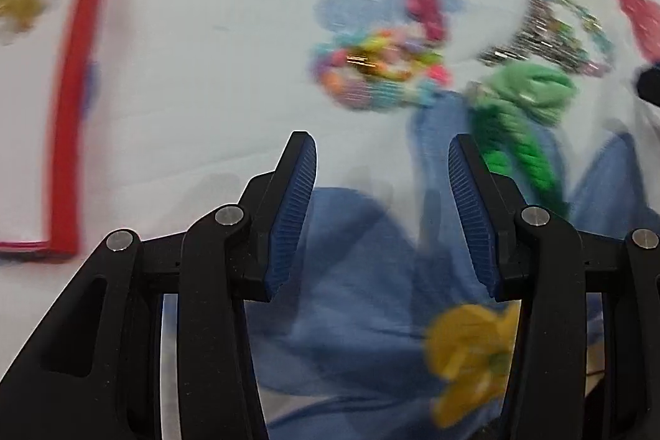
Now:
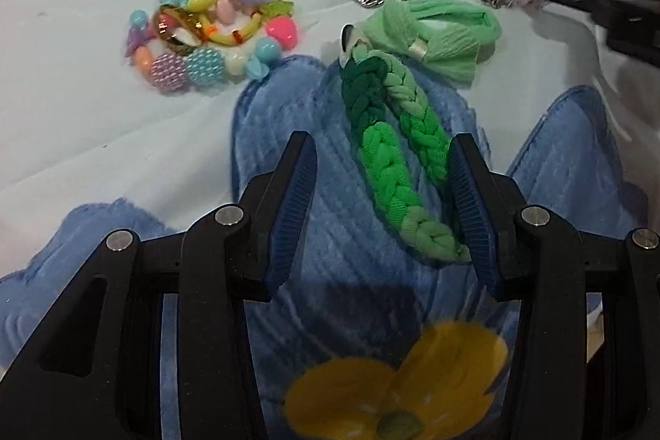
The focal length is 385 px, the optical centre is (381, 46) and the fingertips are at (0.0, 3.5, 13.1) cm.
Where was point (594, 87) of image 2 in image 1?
[632, 134]
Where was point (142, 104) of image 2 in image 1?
[331, 116]
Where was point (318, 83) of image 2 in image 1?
[466, 113]
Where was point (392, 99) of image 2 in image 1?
[506, 131]
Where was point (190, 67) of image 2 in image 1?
[375, 92]
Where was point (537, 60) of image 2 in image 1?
[595, 111]
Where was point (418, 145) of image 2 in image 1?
[523, 163]
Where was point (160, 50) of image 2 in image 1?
[350, 76]
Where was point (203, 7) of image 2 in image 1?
[374, 49]
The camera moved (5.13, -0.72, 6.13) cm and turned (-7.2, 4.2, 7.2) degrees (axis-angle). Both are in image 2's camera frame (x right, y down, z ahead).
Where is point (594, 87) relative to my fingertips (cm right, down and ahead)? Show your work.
Same point in image 1: (632, 134)
Lens distortion: too large to triangulate
Depth by eye ≈ 15.8 cm
Right of the camera ≈ 9.9 cm
Down from the camera ≈ 1.9 cm
Offset = (right, down, depth) - fingertips = (9.9, 1.9, 15.8) - (0.0, 3.5, 13.1) = (9.9, -1.6, 2.7) cm
Between the fingers? no
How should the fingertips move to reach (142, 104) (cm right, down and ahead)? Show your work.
Same point in image 1: (331, 116)
Lens distortion: too large to triangulate
Depth by eye ≈ 11.6 cm
Right of the camera ≈ -8.5 cm
Down from the camera ≈ 2.1 cm
Offset = (right, down, depth) - fingertips = (-8.5, 2.1, 11.6) - (0.0, 3.5, 13.1) = (-8.5, -1.4, -1.5) cm
Between the fingers? no
